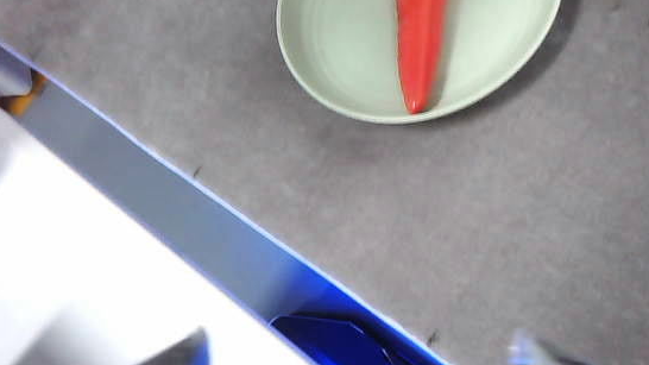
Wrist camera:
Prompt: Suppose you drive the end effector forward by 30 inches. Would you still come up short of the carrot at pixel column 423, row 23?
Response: No

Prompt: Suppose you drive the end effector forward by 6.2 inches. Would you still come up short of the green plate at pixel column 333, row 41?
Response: Yes

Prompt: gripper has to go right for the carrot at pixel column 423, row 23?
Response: Yes

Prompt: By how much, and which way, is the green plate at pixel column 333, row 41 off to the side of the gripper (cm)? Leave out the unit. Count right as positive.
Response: -2.3

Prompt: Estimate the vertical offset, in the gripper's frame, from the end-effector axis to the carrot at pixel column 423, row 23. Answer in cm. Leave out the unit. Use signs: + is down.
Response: -7.8

